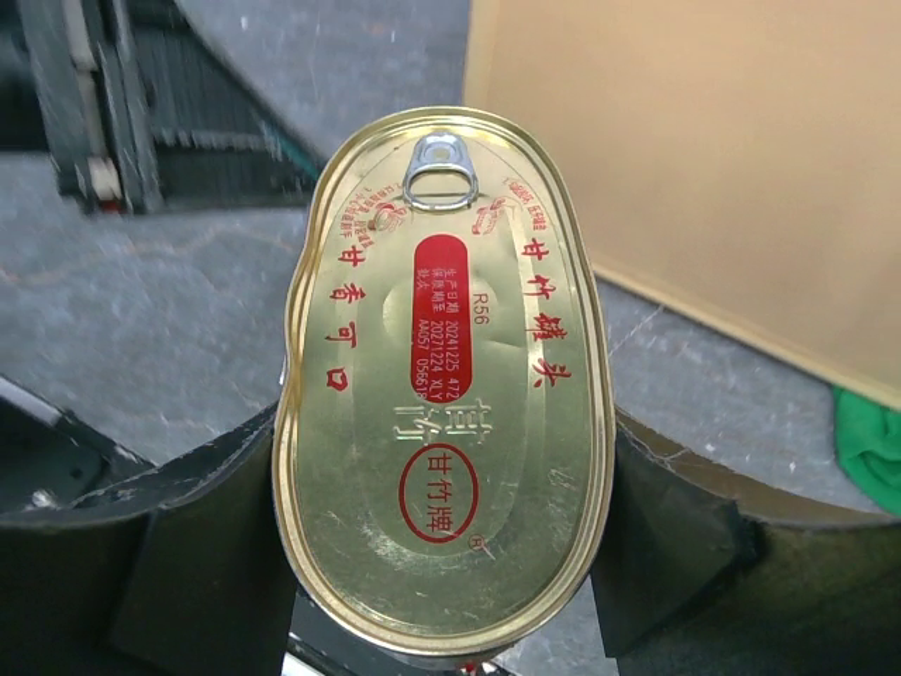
How broad is the red label located at (442,330)? Reply in plain English.
The width across the red label located at (442,330) works out to 1.2 centimetres.

Can you estimate how far the tin located at (442,457) is from the red label located at (442,330)? Reply in plain English.
The distance separating the red label located at (442,330) and the tin located at (442,457) is roughly 2.8 centimetres.

